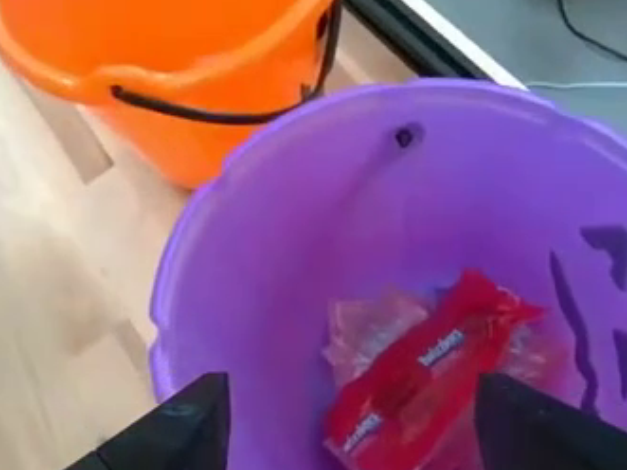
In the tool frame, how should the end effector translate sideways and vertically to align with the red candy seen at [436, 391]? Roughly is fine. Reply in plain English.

In the tool frame, pointing the fingers straight at the red candy seen at [436, 391] calls for a shift of 2 inches right and 3 inches down.

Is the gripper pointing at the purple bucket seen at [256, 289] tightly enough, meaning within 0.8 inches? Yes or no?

no

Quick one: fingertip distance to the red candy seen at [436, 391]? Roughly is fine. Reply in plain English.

The fingertips are 7 inches from the red candy seen at [436, 391].

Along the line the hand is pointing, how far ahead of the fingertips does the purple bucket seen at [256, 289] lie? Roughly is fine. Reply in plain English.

Estimated 6 inches.

